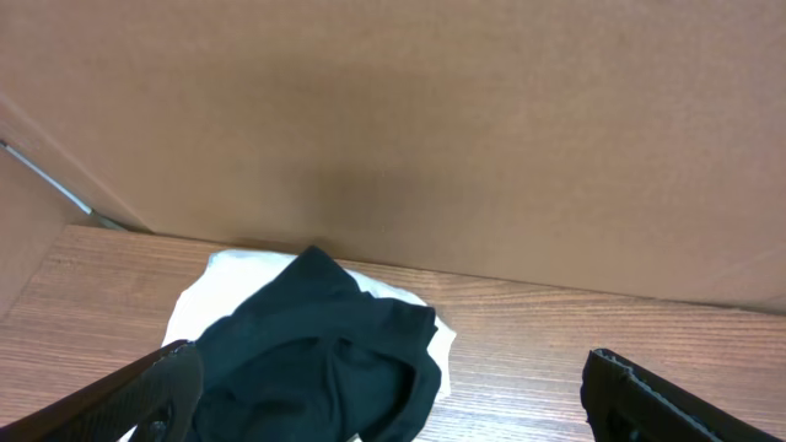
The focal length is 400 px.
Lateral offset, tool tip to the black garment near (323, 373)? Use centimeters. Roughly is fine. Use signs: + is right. -6
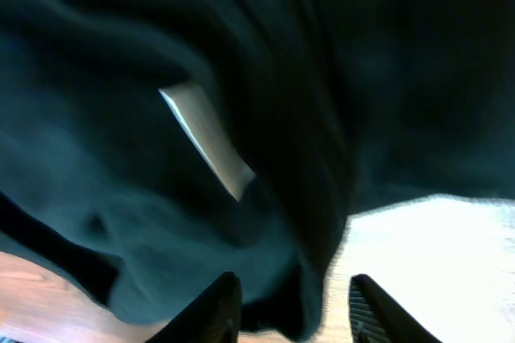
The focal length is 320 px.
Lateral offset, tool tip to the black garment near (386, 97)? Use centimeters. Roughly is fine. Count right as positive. +3
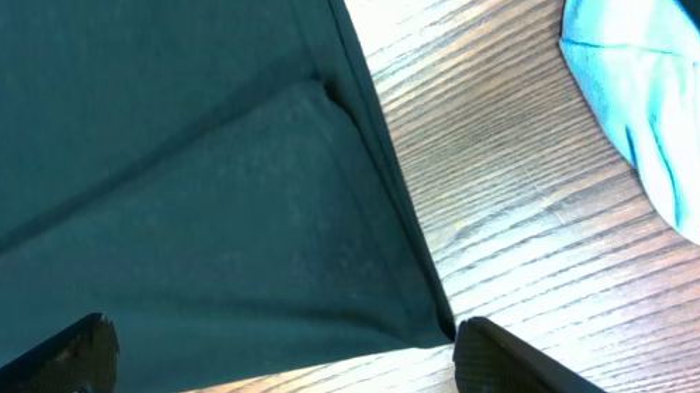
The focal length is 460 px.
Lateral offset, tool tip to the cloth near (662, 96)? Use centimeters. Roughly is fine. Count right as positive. +15
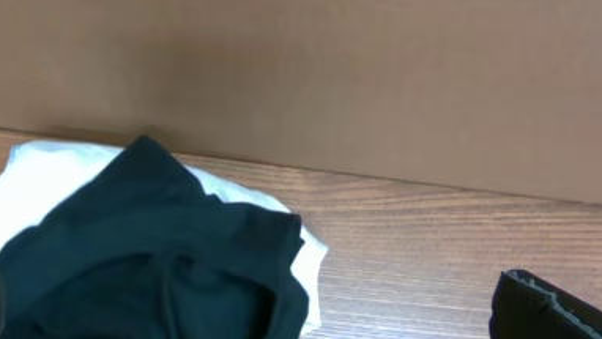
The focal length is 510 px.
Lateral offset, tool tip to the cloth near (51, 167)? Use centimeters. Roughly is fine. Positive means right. -16
